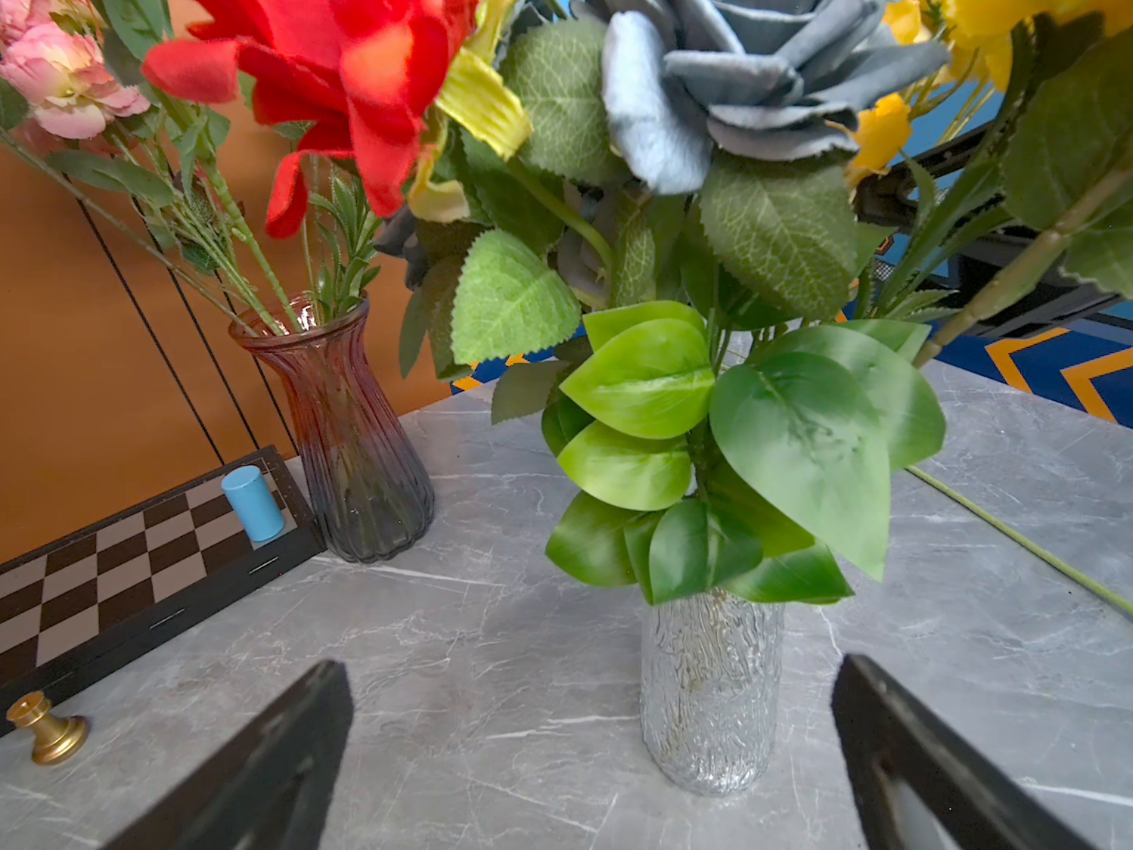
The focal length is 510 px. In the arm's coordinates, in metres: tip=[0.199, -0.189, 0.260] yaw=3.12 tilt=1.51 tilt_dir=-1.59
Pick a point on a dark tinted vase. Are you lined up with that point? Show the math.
Dark tinted vase: at (357, 438)
Going straight down, the gripper lands: below the picture
Gap right in the picture: about -0.206 m
Gap up in the picture: about 0.294 m
Picture right, in the arm's axes = (cos(yaw), sin(yaw)) = (cos(3.12), sin(3.12)) = (-1.000, 0.022)
Picture up, in the arm's axes = (-sin(yaw), cos(yaw)) = (-0.022, -1.000)
Move = gap right * picture right + gap up * picture up = -0.206 * (-1.000, 0.022) + 0.294 * (-0.022, -1.000) = (0.200, -0.299) m
Goal = tip + move = (0.199, -0.189) + (0.200, -0.299) = (0.399, -0.488) m
Distance to move = sqrt(0.200^2 + (-0.299)^2) = 0.360 m
Lined up (within 0.02 m)? 0.360 >= 0.02, so no
